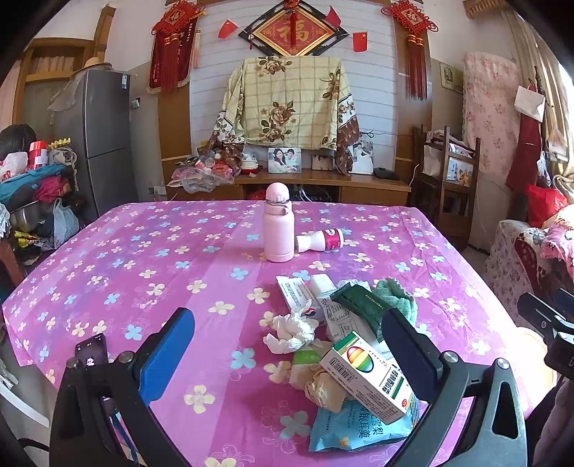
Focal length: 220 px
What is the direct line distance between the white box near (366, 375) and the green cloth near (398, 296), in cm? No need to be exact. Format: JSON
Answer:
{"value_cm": 19}
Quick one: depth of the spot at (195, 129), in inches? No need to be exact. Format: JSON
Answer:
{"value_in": 62}
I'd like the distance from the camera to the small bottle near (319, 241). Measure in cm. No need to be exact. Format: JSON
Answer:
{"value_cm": 50}
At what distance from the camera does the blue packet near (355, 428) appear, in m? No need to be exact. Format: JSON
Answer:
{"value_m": 0.16}
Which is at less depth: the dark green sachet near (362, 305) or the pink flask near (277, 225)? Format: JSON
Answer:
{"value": "dark green sachet"}
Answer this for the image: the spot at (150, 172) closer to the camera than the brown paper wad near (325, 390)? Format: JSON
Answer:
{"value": false}
